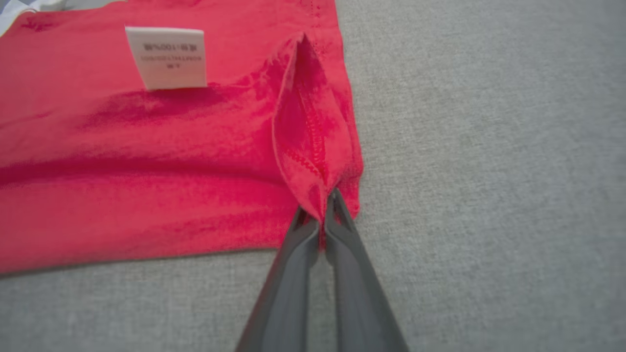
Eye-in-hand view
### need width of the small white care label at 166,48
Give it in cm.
3.5cm

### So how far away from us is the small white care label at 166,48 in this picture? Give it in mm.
117mm

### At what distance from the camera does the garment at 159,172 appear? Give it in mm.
118mm

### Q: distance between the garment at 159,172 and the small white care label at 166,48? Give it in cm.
6.2cm

